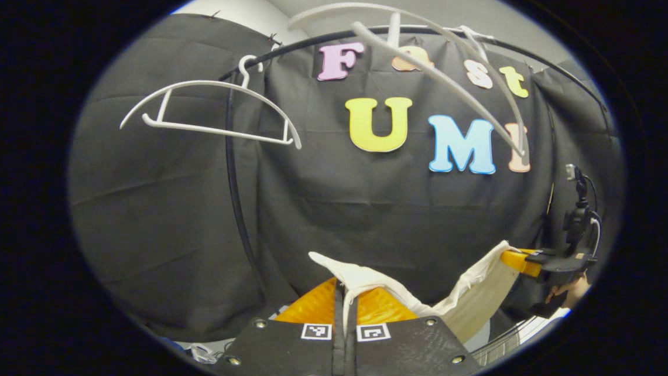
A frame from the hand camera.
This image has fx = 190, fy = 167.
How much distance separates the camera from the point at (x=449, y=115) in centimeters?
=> About 46.1 cm.
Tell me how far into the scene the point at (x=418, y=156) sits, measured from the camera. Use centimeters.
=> About 51.0 cm.
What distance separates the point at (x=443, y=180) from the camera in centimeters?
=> About 49.4 cm.
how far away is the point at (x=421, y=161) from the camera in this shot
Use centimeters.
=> About 51.0 cm.
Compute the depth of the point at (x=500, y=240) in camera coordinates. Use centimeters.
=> About 45.2 cm.
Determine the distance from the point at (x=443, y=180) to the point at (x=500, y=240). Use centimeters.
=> About 37.0 cm.
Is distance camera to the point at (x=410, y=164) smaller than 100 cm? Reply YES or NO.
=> YES.
